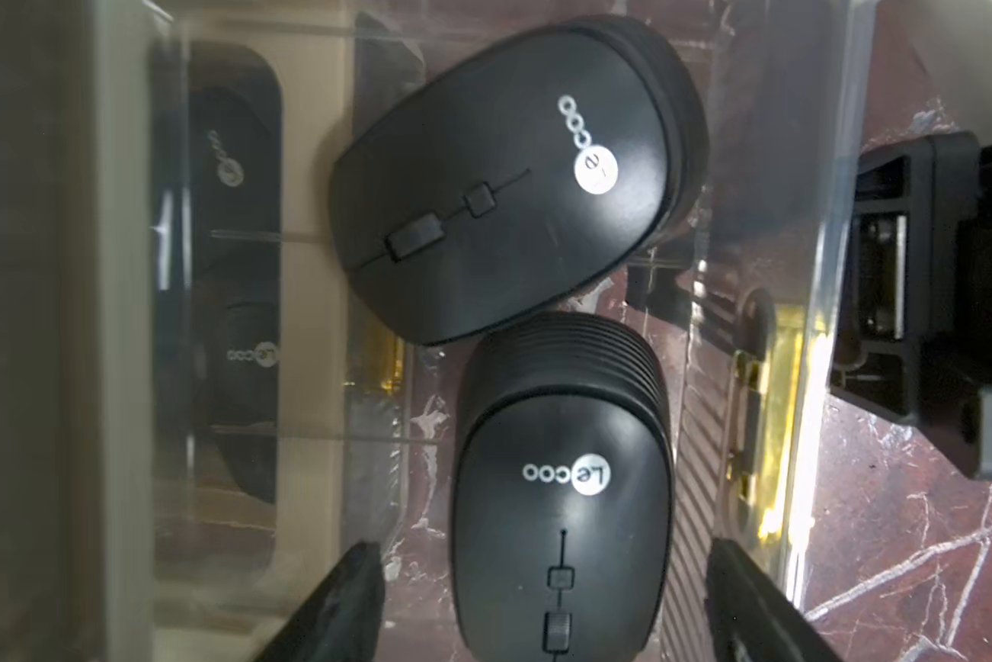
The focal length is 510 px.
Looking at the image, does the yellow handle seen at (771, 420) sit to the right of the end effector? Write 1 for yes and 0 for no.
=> 1
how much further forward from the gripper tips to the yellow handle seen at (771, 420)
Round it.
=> 2 centimetres more.
